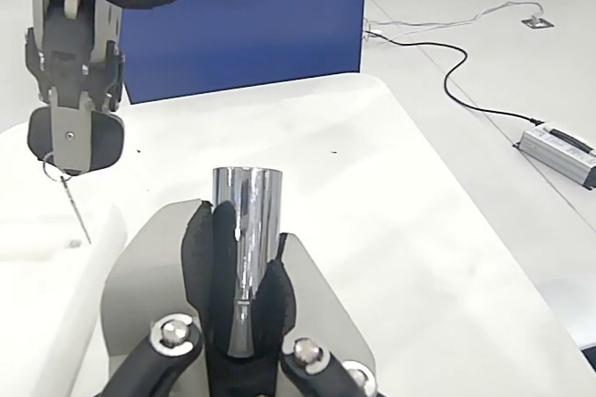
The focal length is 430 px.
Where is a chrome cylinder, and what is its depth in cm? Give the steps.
Pixel: (246, 195)
Endpoints: (247, 167), (247, 357)
Span in pixels = 357 - 167 = 190 px
Physical span ≈ 5.1 cm
Distance from the camera = focal length · physical span / span in pixels = 430 · 5.1 / 190 = 11.5 cm
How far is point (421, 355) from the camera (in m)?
0.314
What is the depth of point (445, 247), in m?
0.386
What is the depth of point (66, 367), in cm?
33.4
